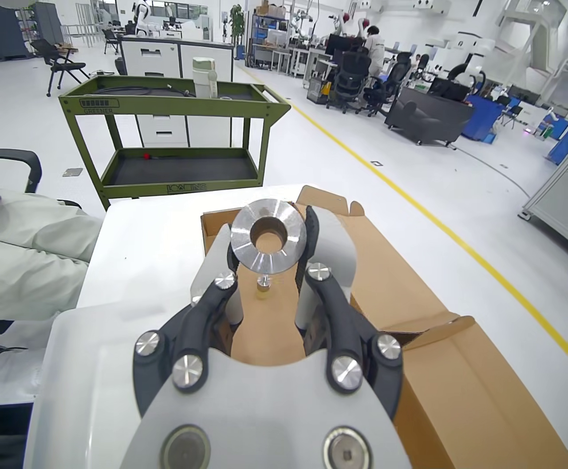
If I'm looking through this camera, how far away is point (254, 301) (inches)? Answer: Approximately 15.3 in
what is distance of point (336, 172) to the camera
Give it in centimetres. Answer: Approximately 206.6 cm
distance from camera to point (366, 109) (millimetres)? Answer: Approximately 4000 mm
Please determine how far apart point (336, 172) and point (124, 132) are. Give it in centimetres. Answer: Approximately 213.3 cm
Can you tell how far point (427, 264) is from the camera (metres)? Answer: Approximately 1.329 m
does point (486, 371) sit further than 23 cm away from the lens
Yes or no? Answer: Yes
